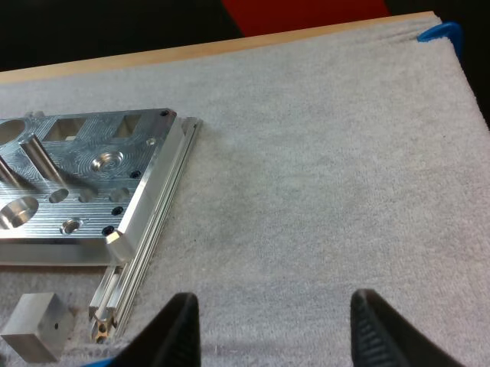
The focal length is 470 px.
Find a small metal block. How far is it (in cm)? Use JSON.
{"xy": [34, 324], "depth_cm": 35.8}
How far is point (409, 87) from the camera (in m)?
0.542
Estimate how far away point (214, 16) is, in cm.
101.2
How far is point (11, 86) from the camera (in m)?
0.753
